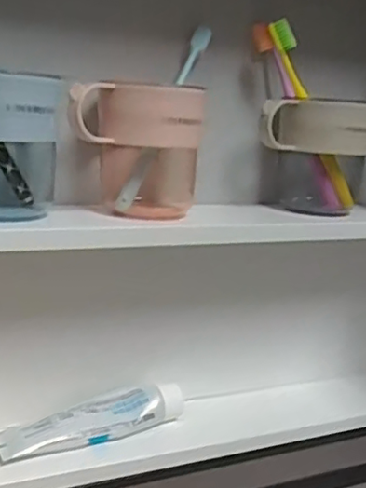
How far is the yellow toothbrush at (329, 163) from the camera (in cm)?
55.4
